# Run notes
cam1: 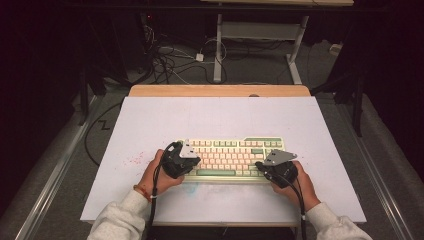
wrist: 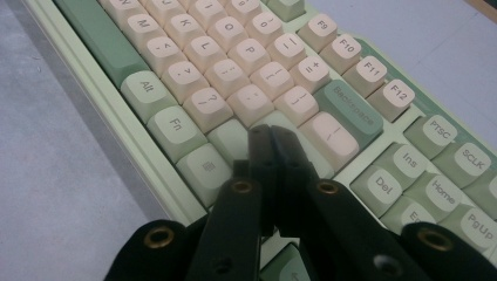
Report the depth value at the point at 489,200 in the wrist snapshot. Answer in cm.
~11.8 cm
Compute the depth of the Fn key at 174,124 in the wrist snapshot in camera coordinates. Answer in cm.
~10.9 cm
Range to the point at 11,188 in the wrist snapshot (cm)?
~11.0 cm
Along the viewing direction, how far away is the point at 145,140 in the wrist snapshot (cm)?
~11.0 cm
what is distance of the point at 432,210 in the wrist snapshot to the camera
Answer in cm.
~11.2 cm
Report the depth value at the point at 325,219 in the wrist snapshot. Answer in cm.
~6.0 cm
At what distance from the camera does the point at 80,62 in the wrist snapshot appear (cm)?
~12.3 cm
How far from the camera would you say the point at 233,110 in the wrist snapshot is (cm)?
~12.1 cm
